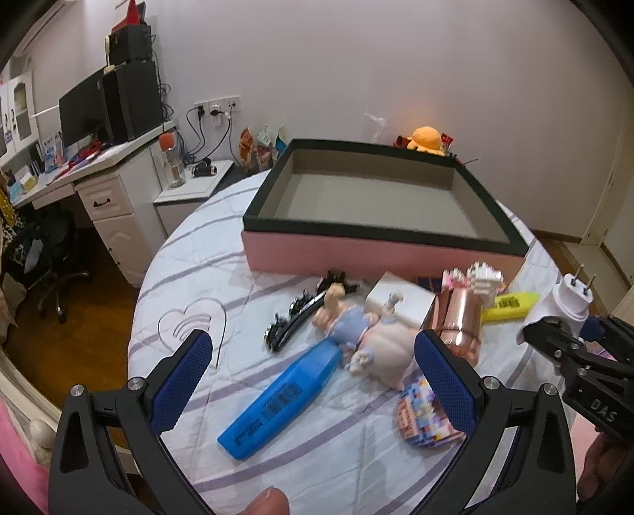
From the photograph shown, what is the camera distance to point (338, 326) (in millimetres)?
166

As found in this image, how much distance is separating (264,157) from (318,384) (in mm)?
1102

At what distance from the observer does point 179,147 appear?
108.1 cm

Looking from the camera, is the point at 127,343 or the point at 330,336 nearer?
the point at 330,336

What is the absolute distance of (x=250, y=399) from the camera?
0.143 m

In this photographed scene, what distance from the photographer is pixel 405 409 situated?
0.128 metres

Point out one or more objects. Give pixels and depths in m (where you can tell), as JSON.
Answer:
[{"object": "monitor", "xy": [91, 106]}, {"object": "white box", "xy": [400, 300]}, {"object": "black hair clip", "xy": [293, 321], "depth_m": 0.182}, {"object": "rose-gold bottle", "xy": [459, 321], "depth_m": 0.149}, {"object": "small patterned packet", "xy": [424, 412], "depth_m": 0.119}, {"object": "blue highlighter", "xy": [281, 400], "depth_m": 0.133}]

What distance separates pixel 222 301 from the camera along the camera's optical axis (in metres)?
0.203

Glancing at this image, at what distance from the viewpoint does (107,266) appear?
4.068ft

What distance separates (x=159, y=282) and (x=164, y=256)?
4.2 centimetres

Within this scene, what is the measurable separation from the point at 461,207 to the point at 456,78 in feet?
3.660

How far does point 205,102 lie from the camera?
0.952 meters

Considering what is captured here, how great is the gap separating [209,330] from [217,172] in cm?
107.4

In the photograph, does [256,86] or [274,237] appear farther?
[256,86]

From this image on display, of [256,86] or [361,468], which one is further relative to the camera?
[256,86]

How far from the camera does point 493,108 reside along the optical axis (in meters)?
0.887

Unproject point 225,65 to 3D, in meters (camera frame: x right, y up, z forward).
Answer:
(-0.410, 0.938, 0.835)

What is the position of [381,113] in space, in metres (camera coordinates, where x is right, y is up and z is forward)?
(0.347, 0.725, 1.011)
